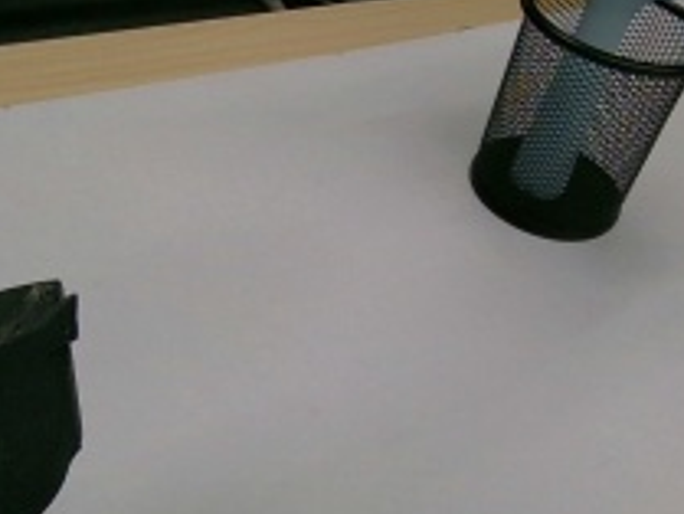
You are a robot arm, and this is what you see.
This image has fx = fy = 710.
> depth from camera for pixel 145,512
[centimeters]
22.5 cm.
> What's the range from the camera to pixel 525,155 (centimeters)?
33.8 cm.
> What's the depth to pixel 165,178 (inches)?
13.8 in.
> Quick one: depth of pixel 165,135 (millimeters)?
375 mm.
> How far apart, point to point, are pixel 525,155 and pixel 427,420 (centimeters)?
14.2 cm.
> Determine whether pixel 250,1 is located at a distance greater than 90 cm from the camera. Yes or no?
Yes.
